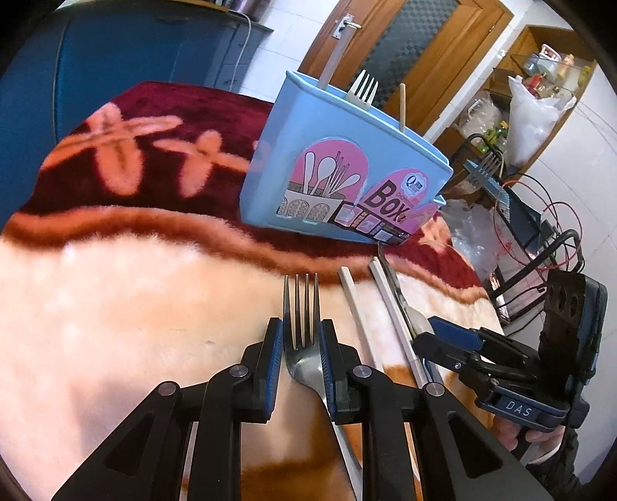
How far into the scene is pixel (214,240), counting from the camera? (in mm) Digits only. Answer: 144
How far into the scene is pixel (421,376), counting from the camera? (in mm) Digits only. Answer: 145
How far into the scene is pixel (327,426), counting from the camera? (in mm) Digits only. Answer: 107
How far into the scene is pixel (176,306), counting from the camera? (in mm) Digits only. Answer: 109
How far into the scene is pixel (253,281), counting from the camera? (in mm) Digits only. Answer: 140
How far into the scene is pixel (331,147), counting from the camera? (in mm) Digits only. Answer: 129
